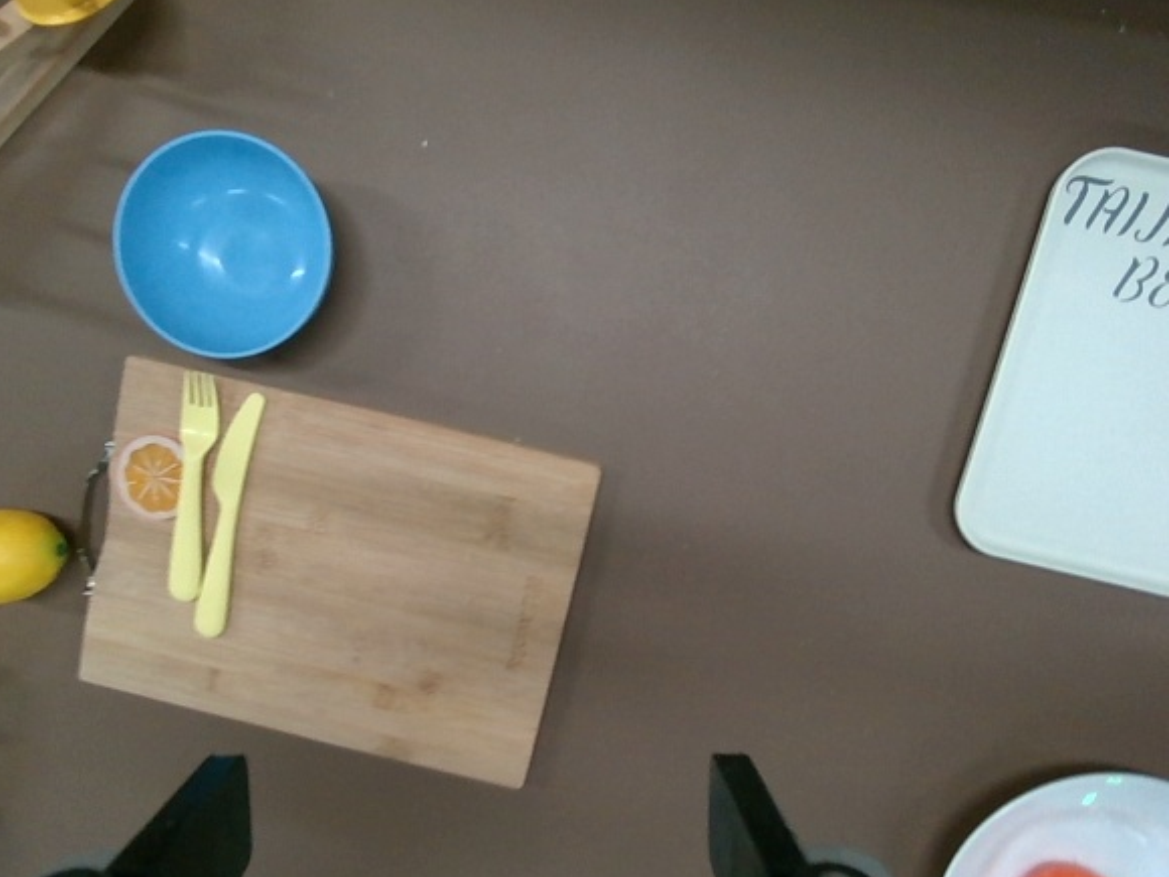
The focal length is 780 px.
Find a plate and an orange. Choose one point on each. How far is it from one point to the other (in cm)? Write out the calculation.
Plate: pixel (1103, 821), depth ≈ 54.0 cm
Orange: pixel (150, 462), depth ≈ 53.1 cm
Gap in the image plane ≈ 70.5 cm
Depth gap = 54.0 - 53.1 = 0.9 cm
Total distance = sqrt(gap in the image plane^2 + depth gap^2) = sqrt(70.5^2 + 0.9^2) = 70.5 cm
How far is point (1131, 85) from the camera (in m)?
0.485
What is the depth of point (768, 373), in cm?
51.9
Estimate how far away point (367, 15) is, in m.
0.502
